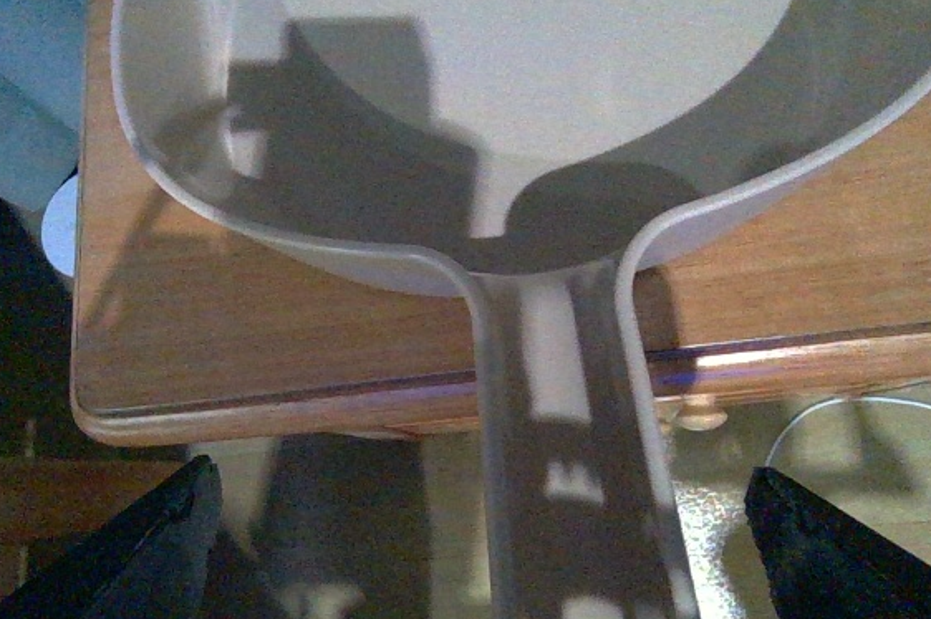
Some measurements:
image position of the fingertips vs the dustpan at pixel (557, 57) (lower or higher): lower
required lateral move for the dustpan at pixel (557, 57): right
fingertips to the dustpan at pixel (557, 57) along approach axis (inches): 6
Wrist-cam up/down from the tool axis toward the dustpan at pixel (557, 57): up
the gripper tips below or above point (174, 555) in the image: above
